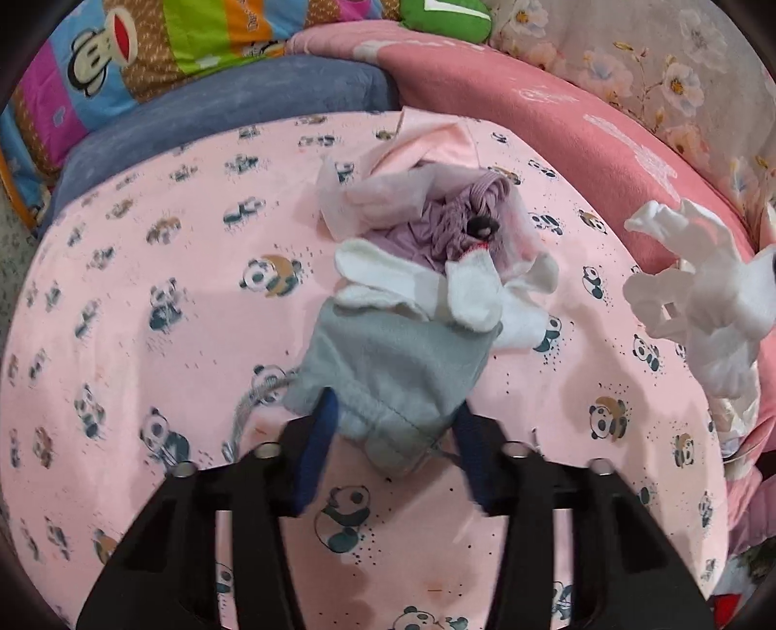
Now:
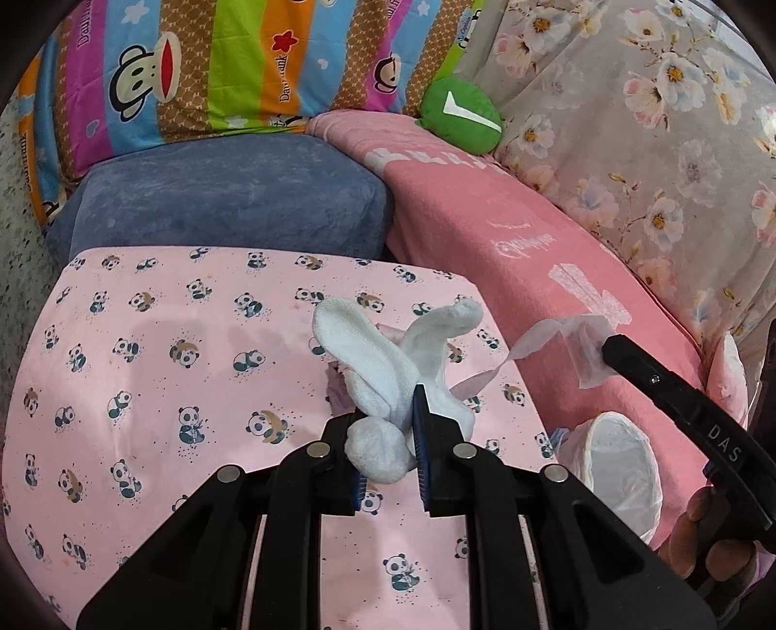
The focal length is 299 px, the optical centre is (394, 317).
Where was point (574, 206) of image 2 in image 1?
[586, 78]
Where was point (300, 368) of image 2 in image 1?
[312, 199]
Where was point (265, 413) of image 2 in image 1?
[267, 258]
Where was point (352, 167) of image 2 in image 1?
[342, 63]
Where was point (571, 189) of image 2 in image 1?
[578, 63]
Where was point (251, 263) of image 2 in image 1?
[242, 136]
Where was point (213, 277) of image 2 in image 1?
[199, 159]
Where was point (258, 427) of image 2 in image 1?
[258, 277]
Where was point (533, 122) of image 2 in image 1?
[522, 4]
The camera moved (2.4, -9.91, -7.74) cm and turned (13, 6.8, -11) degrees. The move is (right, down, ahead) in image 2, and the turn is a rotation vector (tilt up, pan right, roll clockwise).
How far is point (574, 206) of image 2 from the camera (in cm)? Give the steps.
Match in image 1: (586, 78)
Lens distortion: too large to triangulate
Depth by eye ≈ 90.3 cm
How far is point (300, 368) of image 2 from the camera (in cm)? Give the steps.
Match in image 1: (312, 199)
Lens distortion: too large to triangulate
Depth by eye ≈ 28.0 cm
